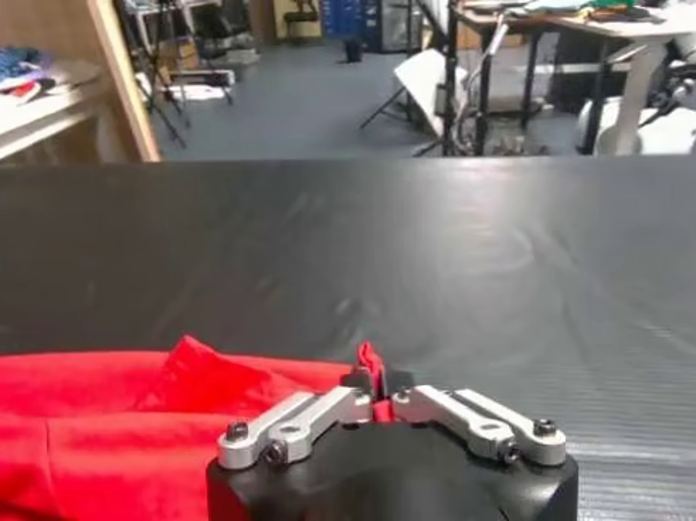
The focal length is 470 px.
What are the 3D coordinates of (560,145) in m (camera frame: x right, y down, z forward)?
(1.278, -0.693, 2.785)

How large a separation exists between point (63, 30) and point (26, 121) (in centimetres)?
51.4

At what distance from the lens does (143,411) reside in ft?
0.759

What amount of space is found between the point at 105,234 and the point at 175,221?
0.058m

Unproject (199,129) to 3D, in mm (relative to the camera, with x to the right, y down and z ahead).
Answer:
(-1106, -973, 3492)

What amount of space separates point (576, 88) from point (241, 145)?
96.16 inches

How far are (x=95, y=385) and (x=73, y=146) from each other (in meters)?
1.071

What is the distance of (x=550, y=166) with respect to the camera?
1.498ft

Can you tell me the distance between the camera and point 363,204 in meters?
0.411

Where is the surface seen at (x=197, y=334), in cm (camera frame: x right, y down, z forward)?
(-9.0, 4.5, 28.1)

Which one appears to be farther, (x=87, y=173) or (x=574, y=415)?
(x=87, y=173)

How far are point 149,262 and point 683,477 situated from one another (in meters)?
0.346

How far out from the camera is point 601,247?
332 mm

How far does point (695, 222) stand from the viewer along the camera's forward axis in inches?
13.74

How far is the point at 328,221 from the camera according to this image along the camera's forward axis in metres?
0.390

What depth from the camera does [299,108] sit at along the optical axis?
3857 mm

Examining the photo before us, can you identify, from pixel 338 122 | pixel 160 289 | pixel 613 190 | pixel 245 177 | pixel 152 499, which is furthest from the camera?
pixel 338 122

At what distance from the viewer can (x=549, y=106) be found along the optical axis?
3430 mm

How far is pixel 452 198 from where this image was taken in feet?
1.348

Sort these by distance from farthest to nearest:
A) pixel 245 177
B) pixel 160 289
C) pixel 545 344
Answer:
1. pixel 245 177
2. pixel 160 289
3. pixel 545 344

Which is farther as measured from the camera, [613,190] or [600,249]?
[613,190]

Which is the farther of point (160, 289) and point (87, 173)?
point (87, 173)

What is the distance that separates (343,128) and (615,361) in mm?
3268
